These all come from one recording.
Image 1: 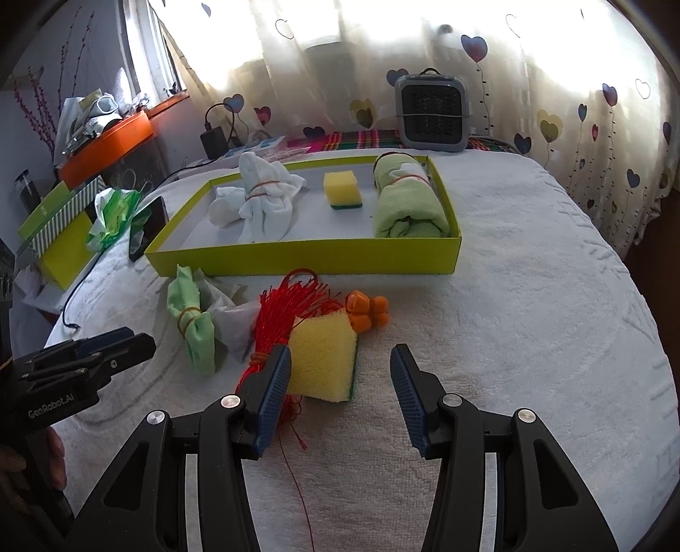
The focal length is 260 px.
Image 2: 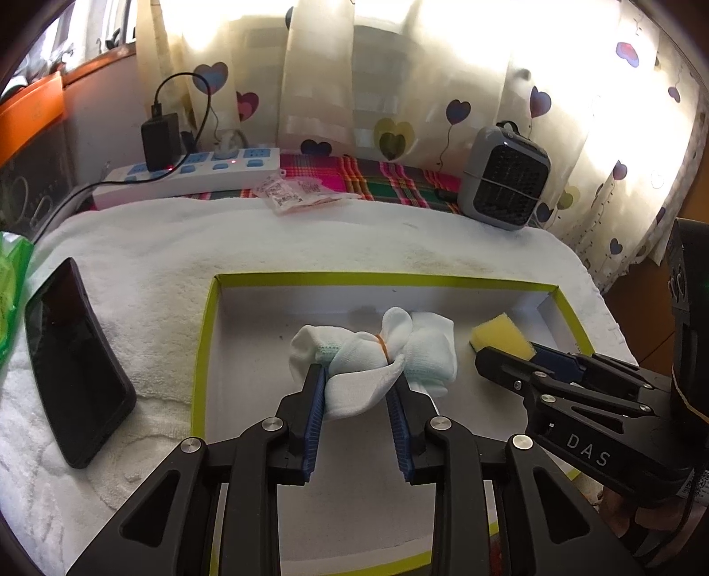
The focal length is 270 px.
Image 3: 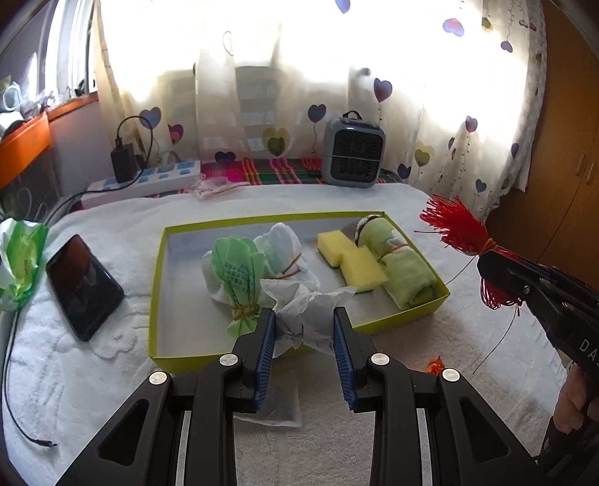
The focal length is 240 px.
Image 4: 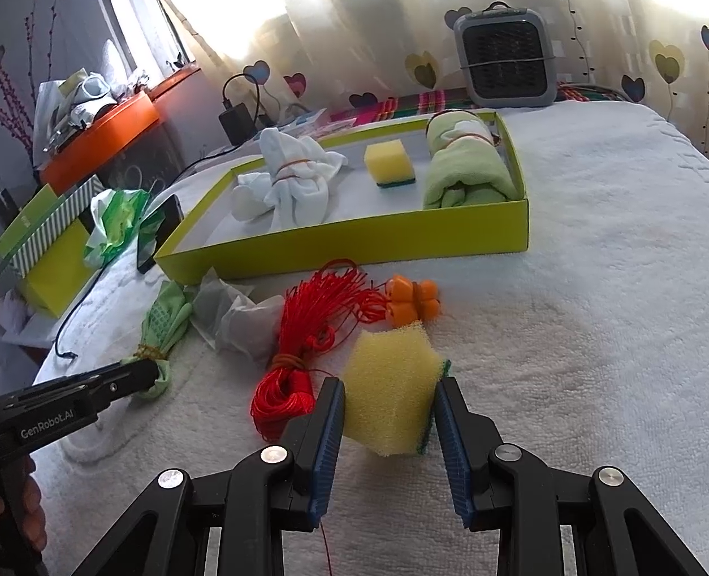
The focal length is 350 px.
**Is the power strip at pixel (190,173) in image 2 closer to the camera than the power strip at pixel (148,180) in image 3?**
yes

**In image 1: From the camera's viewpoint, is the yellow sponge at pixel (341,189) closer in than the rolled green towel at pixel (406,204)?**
no

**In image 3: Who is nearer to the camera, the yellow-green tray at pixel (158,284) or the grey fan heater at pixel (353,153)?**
the yellow-green tray

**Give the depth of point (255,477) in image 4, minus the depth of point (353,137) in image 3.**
-32.1cm

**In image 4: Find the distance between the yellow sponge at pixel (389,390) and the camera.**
~10.9cm

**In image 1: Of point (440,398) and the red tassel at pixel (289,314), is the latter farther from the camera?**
yes

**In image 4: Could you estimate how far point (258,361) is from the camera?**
~18.0cm

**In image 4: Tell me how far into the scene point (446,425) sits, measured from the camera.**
~9.1cm

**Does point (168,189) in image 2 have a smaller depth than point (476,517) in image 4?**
no

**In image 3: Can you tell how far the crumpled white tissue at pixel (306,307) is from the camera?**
~10.9cm

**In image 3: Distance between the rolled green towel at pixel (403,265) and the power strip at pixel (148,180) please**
~42.0cm

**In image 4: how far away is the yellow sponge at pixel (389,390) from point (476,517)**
~5.4cm

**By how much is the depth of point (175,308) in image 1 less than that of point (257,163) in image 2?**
11.3cm

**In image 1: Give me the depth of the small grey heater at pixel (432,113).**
~32.2cm

